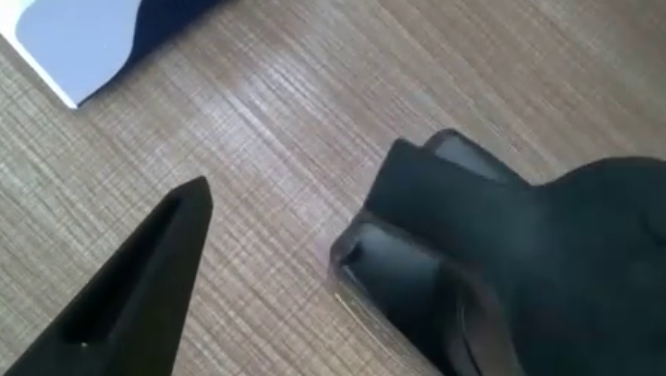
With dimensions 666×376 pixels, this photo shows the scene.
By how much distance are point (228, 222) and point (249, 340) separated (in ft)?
0.141

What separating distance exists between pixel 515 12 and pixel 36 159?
19.1 cm

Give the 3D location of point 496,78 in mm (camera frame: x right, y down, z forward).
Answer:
(63, -42, 190)

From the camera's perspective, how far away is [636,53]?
7.53 inches

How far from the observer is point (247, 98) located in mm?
190

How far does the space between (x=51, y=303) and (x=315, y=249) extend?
3.70 inches

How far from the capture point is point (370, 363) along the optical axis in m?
0.168

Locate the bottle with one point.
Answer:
[603,307]

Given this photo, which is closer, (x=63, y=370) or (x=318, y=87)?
(x=63, y=370)

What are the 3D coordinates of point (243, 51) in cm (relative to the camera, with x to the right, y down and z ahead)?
(-3.5, -5.2, 19.4)

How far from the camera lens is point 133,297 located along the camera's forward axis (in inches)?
3.32

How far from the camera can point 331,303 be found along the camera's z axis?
0.568 feet

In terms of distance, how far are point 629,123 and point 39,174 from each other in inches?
8.78

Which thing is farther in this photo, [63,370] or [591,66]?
[591,66]

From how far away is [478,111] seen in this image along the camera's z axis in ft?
0.615

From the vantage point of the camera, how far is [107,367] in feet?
0.237

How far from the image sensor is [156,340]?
0.090 meters
